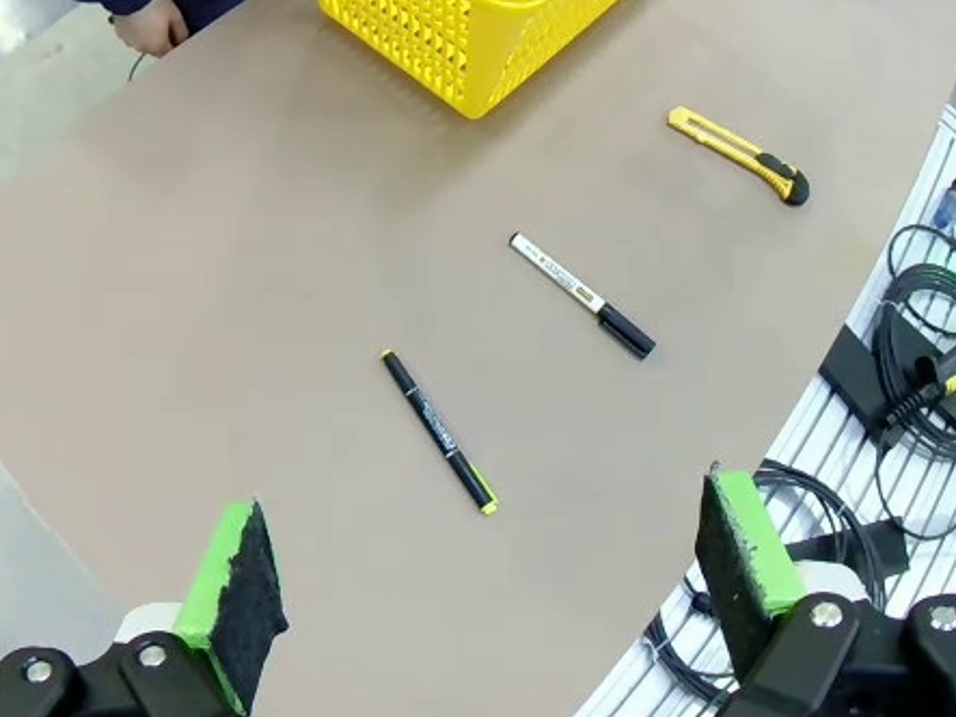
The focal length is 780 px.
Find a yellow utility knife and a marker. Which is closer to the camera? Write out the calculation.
Yellow utility knife: pixel (788, 182), depth ≈ 64.5 cm
Marker: pixel (616, 322), depth ≈ 57.3 cm
Comparison: 57.3 < 64.5
Closer: marker
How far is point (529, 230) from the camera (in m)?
0.611
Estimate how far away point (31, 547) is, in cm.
123.5
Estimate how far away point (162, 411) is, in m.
0.520
